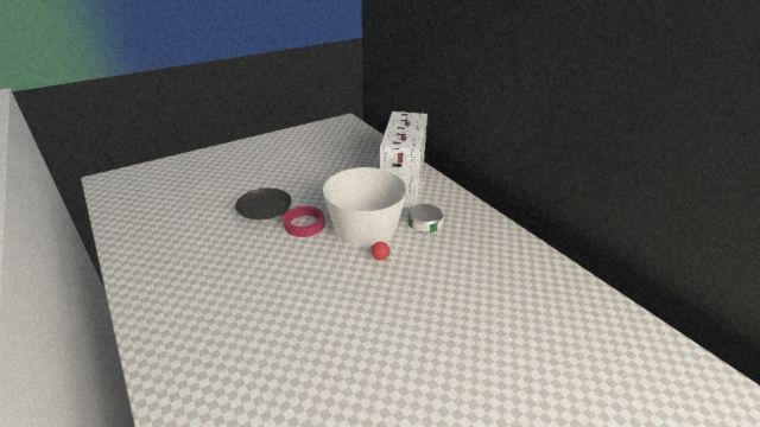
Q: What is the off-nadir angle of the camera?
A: about 55 deg
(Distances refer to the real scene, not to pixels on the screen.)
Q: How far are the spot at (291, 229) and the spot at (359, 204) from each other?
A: about 0.192m
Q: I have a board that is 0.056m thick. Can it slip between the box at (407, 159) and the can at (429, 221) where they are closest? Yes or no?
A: no
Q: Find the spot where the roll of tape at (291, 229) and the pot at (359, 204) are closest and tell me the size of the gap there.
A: about 0.021m
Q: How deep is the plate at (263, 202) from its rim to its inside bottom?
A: about 0.014m
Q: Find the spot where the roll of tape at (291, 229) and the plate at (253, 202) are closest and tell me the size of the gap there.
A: about 0.012m
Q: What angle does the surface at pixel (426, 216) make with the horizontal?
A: about 2 deg
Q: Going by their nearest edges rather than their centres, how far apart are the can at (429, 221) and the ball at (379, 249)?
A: about 0.109m
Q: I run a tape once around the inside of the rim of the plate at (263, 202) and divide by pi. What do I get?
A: about 0.140m
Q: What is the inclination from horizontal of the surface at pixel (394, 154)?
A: about 89 deg
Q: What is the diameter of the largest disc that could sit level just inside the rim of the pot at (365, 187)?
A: about 0.191m
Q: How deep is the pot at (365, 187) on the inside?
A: about 0.107m
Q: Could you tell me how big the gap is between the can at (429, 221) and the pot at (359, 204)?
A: about 0.024m
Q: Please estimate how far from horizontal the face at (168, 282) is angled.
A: about 0 deg
